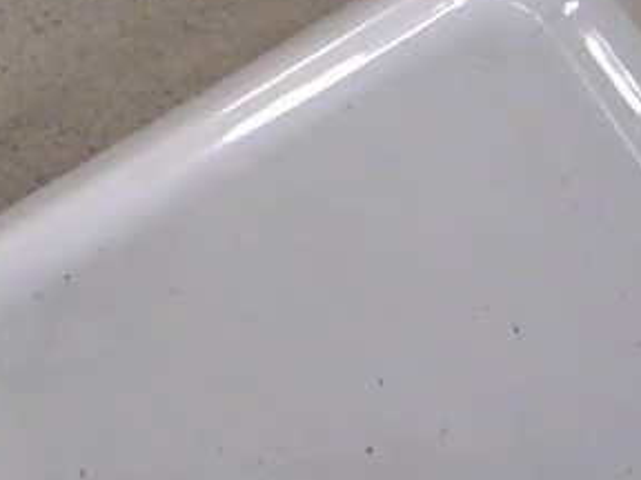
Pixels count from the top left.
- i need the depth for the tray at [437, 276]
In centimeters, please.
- It's about 26.8 centimetres away.
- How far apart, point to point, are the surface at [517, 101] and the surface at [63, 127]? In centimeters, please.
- I get 11.6 centimetres.
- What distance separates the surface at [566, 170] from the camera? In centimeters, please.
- I'd say 27.1 centimetres.
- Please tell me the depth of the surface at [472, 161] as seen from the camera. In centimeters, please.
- Roughly 27.3 centimetres.
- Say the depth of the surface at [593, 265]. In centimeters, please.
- The depth is 26.6 centimetres.
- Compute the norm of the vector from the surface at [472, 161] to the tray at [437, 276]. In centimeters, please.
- I'd say 3.0 centimetres.
